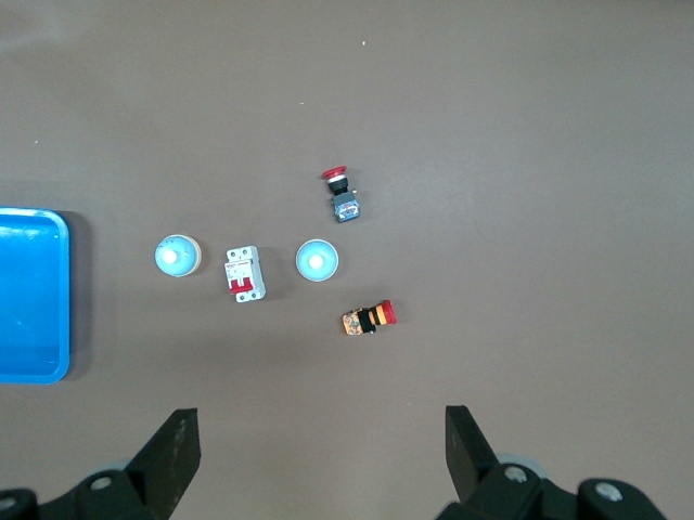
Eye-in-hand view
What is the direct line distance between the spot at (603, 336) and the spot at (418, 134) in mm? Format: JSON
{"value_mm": 432}
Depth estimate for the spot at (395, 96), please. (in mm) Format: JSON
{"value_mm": 629}
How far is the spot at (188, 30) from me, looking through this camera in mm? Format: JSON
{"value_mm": 619}
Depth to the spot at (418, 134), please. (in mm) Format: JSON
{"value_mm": 634}
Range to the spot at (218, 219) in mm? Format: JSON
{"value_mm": 641}
